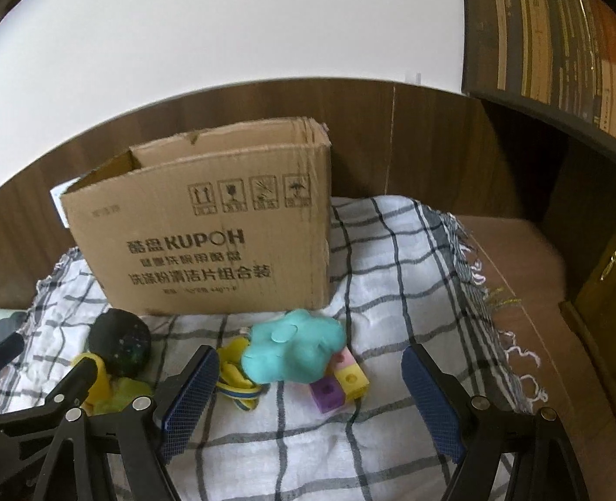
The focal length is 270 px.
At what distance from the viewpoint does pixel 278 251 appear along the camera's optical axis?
0.199 m

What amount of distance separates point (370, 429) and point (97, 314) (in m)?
0.308

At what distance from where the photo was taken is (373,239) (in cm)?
31.8

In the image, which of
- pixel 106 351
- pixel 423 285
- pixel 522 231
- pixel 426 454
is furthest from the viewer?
pixel 522 231

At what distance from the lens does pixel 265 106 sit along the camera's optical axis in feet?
1.012

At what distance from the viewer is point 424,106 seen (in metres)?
0.311

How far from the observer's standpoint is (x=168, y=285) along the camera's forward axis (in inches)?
8.38

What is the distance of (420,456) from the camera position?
0.131 m

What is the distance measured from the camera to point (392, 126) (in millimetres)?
331

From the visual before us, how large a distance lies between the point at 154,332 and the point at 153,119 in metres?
0.282

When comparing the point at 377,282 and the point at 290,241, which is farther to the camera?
the point at 377,282

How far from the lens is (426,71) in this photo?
1.030 feet

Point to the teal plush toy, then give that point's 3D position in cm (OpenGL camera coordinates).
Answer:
(293,347), at (-1.0, -6.3, -16.8)

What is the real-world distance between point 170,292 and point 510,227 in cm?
54.0

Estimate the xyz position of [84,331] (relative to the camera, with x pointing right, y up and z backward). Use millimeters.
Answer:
(-249, -82, -208)

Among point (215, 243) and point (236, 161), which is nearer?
point (236, 161)

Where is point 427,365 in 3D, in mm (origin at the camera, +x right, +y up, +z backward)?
(45, -41, -85)

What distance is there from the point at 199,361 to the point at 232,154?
0.394 feet
